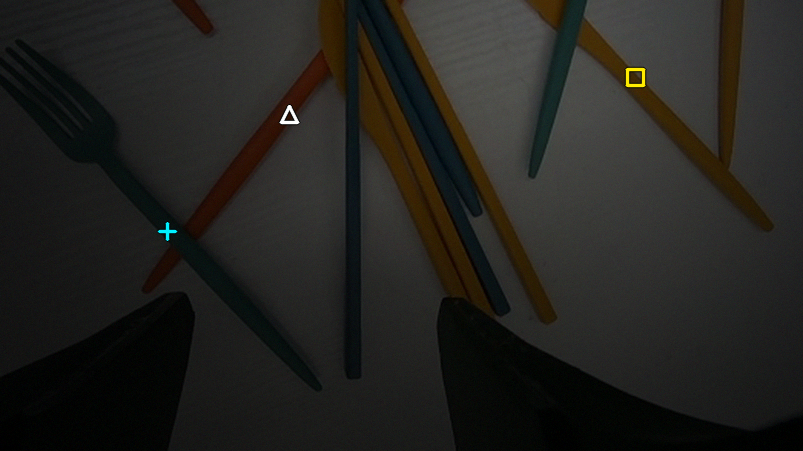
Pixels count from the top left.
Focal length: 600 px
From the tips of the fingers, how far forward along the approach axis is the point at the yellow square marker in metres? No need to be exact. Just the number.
0.14

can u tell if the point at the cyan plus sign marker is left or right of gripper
left

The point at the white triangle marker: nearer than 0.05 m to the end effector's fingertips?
no

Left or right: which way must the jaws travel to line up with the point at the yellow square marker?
right

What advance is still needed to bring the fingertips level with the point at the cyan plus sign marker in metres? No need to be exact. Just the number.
0.07

